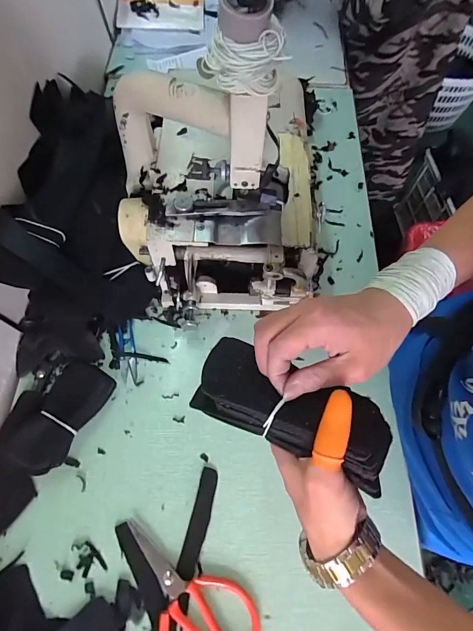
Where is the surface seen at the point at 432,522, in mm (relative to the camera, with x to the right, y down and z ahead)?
(220, 233, 400)

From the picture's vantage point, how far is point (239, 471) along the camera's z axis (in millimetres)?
465

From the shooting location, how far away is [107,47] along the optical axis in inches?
31.17

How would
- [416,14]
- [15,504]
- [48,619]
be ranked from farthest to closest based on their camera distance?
[416,14] → [15,504] → [48,619]

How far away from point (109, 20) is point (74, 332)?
692 mm

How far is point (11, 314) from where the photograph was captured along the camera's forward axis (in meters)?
0.516

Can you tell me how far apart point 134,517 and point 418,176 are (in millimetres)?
1413

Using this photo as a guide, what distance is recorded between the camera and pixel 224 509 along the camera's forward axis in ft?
1.462

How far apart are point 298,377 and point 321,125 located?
636 millimetres

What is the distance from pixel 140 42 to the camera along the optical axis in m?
0.797

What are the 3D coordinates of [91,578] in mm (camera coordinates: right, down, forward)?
(-166, 302, 410)

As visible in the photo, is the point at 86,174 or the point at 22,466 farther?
the point at 86,174

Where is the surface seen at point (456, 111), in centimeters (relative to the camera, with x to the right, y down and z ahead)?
(94.4, -87.1, 157.0)

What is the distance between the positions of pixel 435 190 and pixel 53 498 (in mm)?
1383

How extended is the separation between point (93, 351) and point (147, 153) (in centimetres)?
28.8

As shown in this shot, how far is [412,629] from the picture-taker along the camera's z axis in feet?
0.759

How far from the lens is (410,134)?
94.6 centimetres

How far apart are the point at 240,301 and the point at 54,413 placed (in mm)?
299

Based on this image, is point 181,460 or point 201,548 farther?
point 181,460

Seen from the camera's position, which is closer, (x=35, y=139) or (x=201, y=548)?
(x=201, y=548)

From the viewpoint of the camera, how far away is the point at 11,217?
45.2 centimetres

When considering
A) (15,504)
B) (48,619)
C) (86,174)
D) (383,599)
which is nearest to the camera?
(383,599)

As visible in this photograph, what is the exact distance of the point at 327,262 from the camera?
604 millimetres
